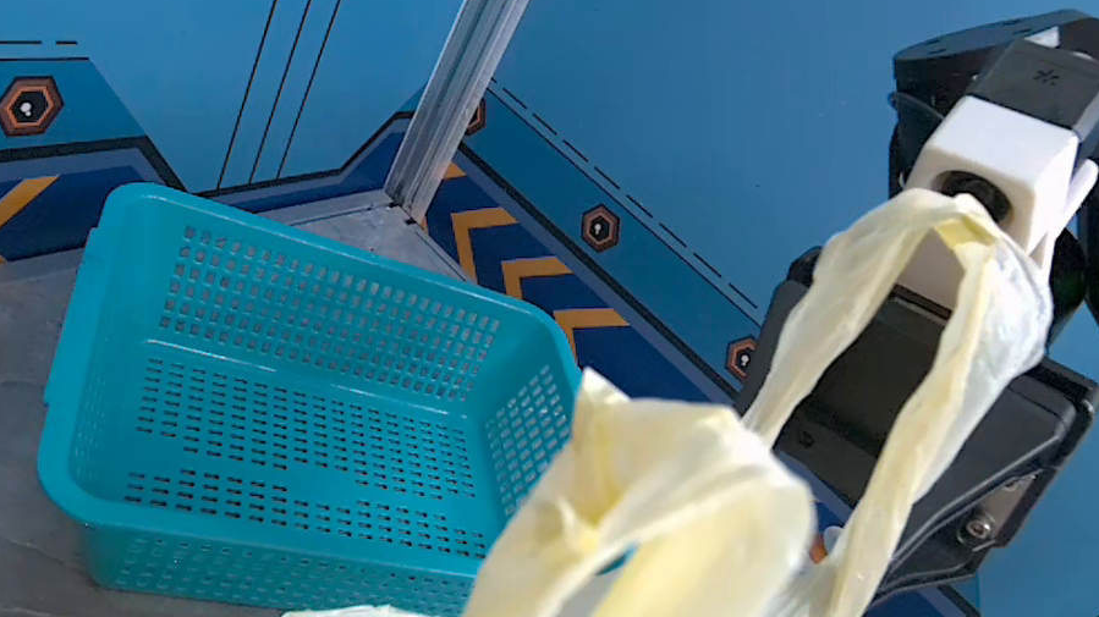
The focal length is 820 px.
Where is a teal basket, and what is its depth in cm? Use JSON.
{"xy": [308, 416], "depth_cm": 62.5}
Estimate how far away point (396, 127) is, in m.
0.903
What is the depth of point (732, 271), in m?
0.803
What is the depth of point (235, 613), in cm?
48.8
